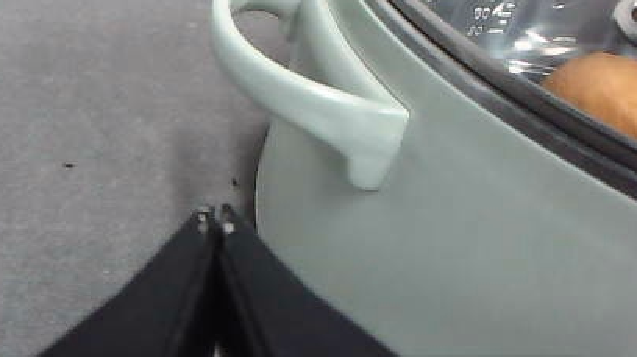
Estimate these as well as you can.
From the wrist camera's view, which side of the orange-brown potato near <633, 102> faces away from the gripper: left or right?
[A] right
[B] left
[A]
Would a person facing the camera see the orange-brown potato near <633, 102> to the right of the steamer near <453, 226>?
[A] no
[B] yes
[A]
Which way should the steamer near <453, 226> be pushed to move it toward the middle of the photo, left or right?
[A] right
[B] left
[B]
